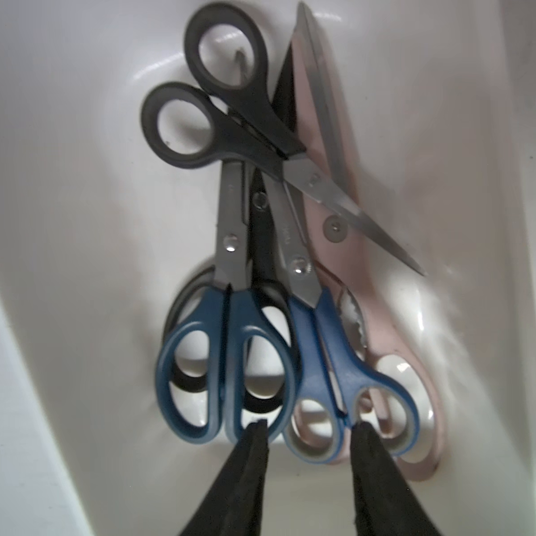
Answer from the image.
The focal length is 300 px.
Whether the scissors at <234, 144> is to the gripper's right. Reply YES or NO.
NO
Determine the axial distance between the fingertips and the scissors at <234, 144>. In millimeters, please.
69 millimeters
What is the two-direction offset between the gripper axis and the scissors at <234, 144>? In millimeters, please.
29 millimeters left and 75 millimeters up
